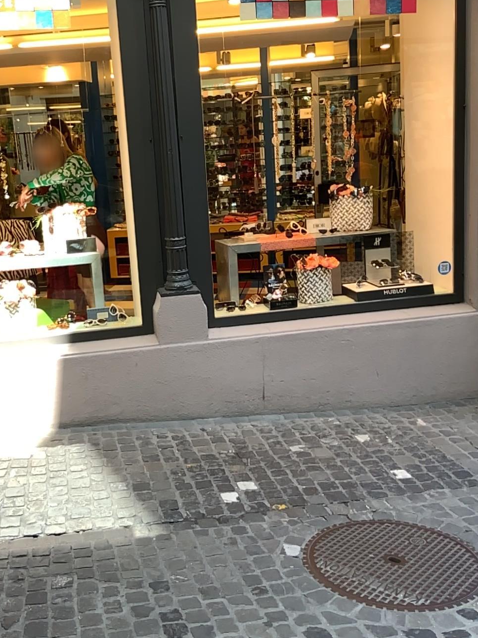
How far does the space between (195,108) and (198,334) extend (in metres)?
1.34

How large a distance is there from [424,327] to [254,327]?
1.08 m

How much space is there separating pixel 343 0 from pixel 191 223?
5.27 ft

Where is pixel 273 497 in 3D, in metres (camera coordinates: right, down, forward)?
(0.16, 0.86, 3.84)

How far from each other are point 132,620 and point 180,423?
2014 millimetres

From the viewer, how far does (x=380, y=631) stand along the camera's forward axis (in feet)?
9.07

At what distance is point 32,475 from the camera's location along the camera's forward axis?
4.08 meters

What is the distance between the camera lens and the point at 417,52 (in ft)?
16.0

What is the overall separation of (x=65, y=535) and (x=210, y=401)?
159cm

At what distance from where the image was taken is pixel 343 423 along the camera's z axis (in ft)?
15.7

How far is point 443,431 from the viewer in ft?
15.3

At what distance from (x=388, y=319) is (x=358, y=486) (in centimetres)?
135

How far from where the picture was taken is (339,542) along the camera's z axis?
3387 mm

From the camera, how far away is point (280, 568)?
3.19 m

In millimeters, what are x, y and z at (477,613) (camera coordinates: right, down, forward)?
(843, 1041, 2888)

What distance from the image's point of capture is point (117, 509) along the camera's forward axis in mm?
3713

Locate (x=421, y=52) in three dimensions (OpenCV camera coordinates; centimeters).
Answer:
(112, -164, 487)

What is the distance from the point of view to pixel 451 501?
12.5 ft
